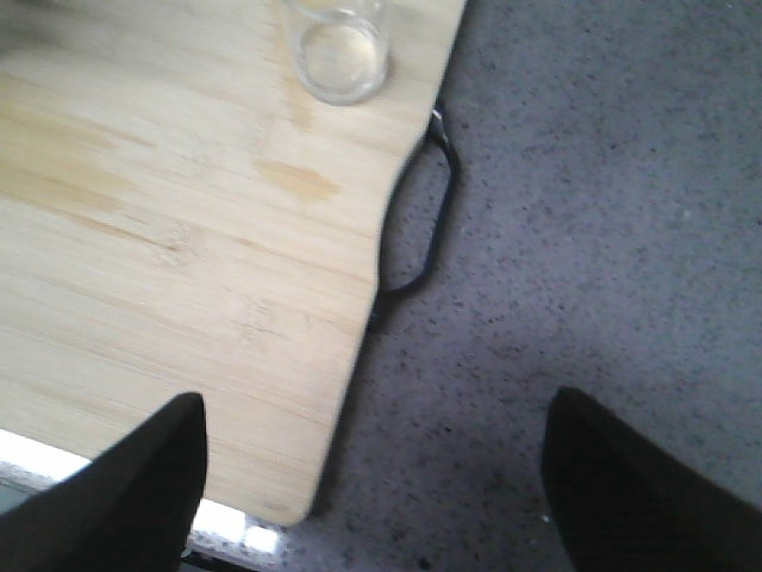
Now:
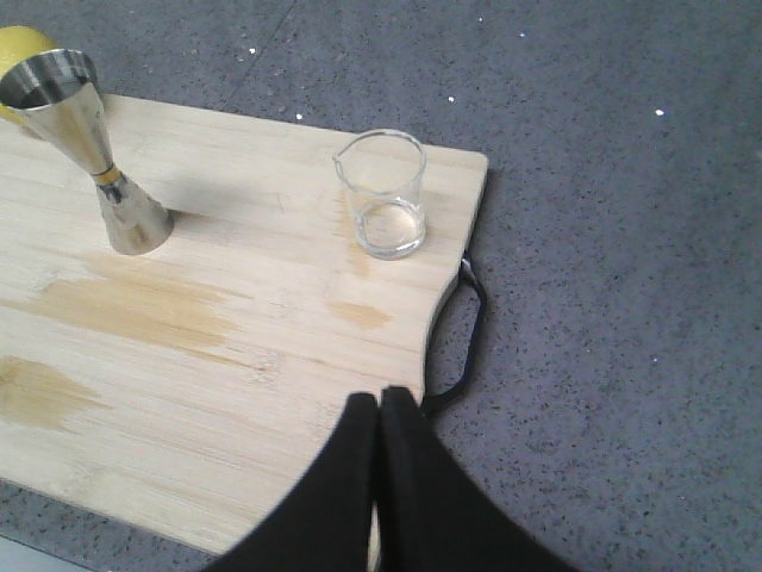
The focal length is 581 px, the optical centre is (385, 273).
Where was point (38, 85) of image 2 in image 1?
out of view
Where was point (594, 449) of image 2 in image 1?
[563, 356]
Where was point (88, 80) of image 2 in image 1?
out of view
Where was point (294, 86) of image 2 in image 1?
out of view
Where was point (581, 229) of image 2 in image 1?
[581, 77]
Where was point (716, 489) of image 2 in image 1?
[684, 403]
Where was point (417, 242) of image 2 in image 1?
[376, 82]
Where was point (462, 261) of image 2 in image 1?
[432, 114]
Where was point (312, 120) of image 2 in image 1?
out of view
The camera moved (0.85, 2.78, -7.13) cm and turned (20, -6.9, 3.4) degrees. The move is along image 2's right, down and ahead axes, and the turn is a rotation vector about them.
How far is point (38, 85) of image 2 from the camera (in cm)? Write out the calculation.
Same point in image 1: out of view, so can't triangulate
Depth by eye ≈ 28.3 cm
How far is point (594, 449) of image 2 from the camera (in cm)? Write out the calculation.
Same point in image 1: (563, 356)
Lens distortion: small
Corrected for the turn = (563, 356) rotated by (-20, 6.9, -3.4) degrees = (683, 579)
Parallax in y = 579 - 449 = 130 px
Pixels from centre = 579 - 273 = 306 px
Depth = (focal length · move down - pixels from centre · move ahead) / parallax = (581 · 2.78 - 306 · (-7.13)) / 130 = (1615.18 - (-2181.78)) / 130 = 3796.96 / 130 = 29.2 cm
